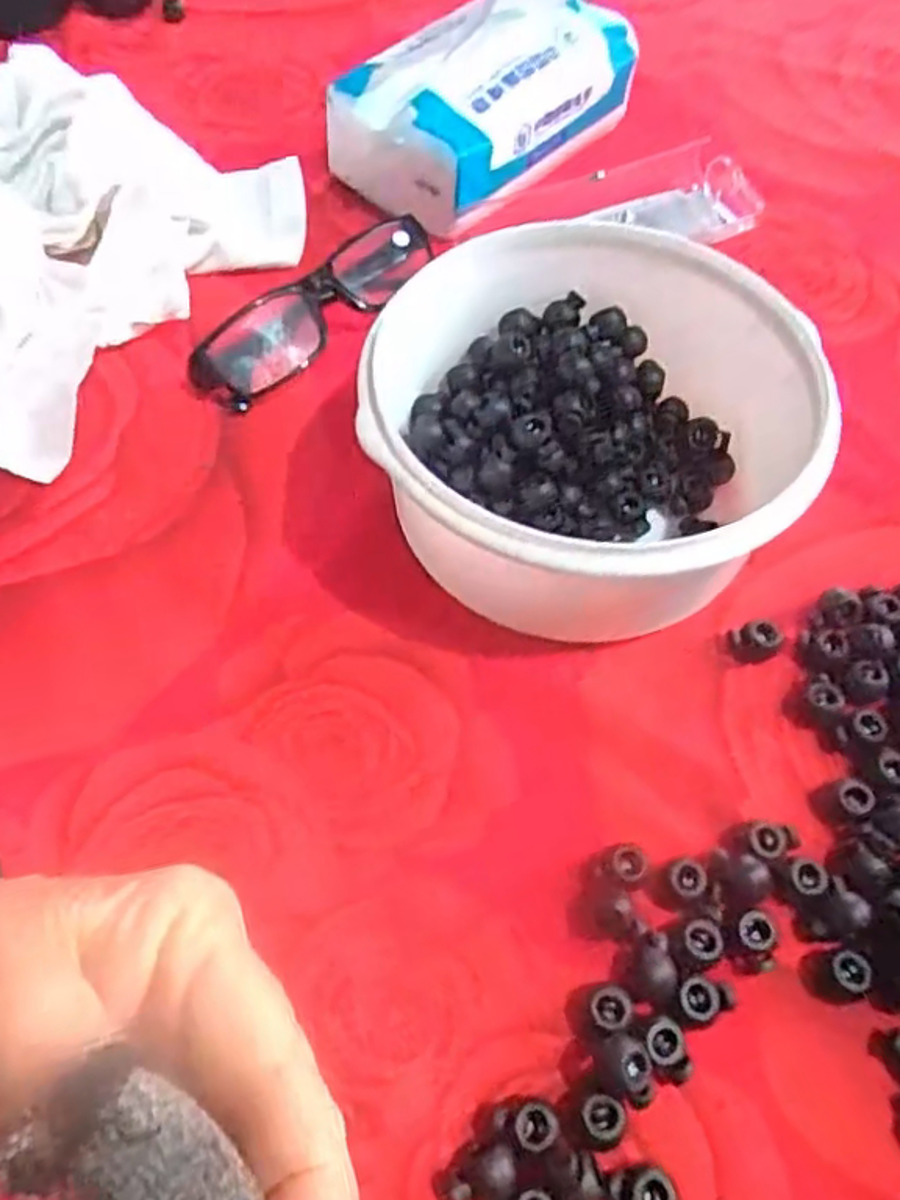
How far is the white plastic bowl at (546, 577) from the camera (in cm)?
34.0
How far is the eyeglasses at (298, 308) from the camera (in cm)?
41.0
